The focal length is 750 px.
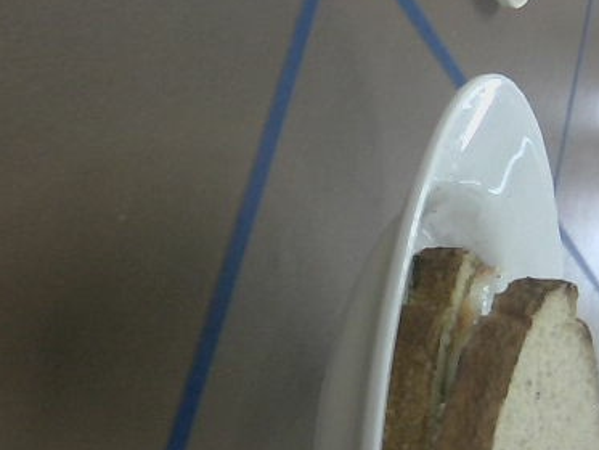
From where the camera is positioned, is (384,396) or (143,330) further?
(143,330)

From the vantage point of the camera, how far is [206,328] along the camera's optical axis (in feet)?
0.90

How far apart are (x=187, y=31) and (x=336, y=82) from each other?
10.2 cm

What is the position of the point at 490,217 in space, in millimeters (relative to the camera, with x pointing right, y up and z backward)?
(70, 3, -273)

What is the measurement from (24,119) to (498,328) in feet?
0.47

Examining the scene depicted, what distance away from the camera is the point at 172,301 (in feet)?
0.84

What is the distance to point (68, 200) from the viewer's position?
8.53 inches

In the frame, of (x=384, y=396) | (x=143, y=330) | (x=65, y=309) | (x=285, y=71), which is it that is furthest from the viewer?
(x=285, y=71)

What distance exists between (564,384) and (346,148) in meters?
0.15

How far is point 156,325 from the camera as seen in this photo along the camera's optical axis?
0.25 m

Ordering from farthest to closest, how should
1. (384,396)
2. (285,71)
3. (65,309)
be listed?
1. (285,71)
2. (65,309)
3. (384,396)

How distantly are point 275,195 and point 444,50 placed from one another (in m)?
0.18

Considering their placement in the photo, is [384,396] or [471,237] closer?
[384,396]

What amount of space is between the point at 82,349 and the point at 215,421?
3.01 inches

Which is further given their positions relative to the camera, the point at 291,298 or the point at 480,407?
the point at 291,298

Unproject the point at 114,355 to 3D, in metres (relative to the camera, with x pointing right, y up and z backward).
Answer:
(-0.058, -0.041, -0.237)

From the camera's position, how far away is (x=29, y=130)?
203 mm

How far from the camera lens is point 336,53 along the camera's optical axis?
33.5cm

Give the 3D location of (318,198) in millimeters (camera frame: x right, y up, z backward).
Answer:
(9, 12, -332)

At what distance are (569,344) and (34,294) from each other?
0.552 feet

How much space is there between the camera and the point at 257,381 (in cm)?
30.3

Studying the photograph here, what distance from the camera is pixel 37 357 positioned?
21.2 cm

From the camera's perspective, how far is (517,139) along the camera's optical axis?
274 mm
